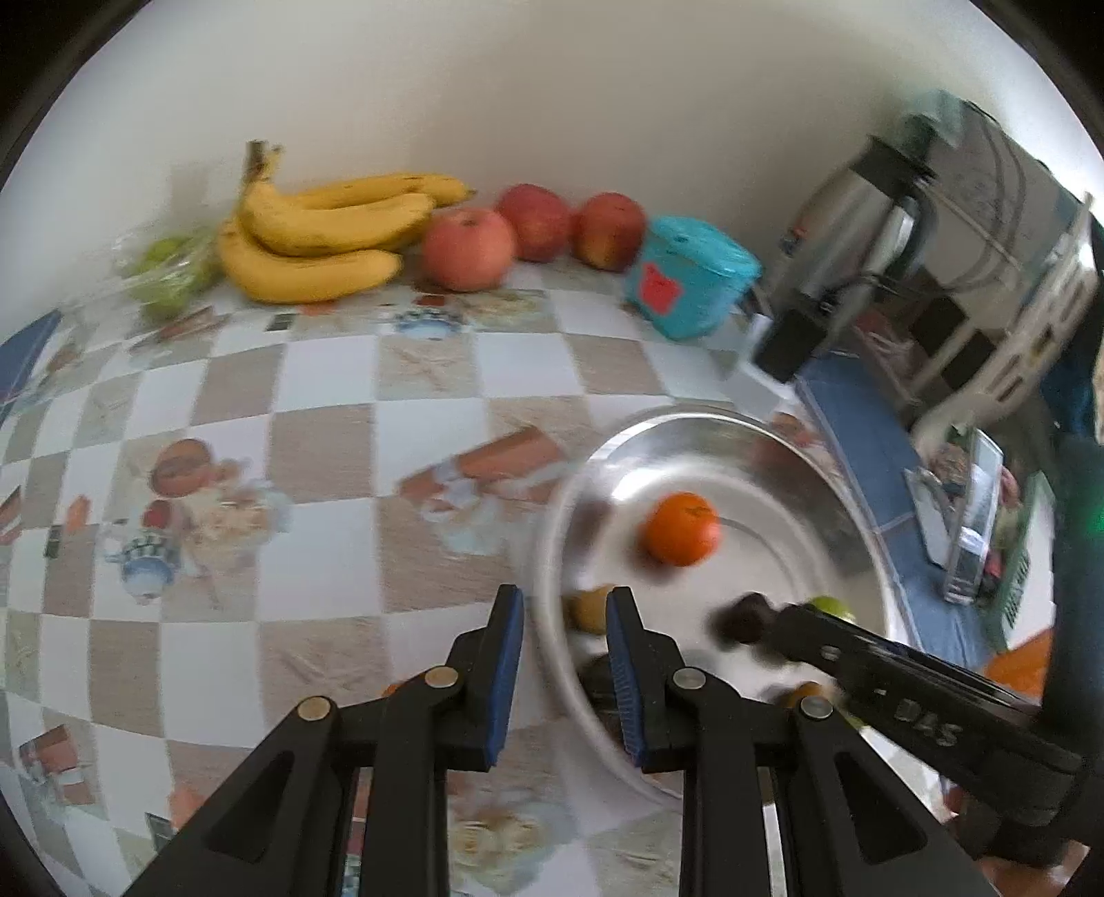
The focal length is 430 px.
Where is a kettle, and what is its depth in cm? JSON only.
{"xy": [864, 228], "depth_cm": 28.9}
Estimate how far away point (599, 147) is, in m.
0.33
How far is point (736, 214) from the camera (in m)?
0.42
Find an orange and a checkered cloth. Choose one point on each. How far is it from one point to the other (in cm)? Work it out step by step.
Orange: pixel (684, 528), depth ~ 20.6 cm
Checkered cloth: pixel (335, 406), depth ~ 22.5 cm
Offset across the image ~ 20.7 cm
Depth offset = 22.5 - 20.6 = 1.9 cm
Total distance = sqrt(offset across the image**2 + depth offset**2) = sqrt(20.7**2 + 1.9**2) = 20.8 cm
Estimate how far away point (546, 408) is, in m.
0.26
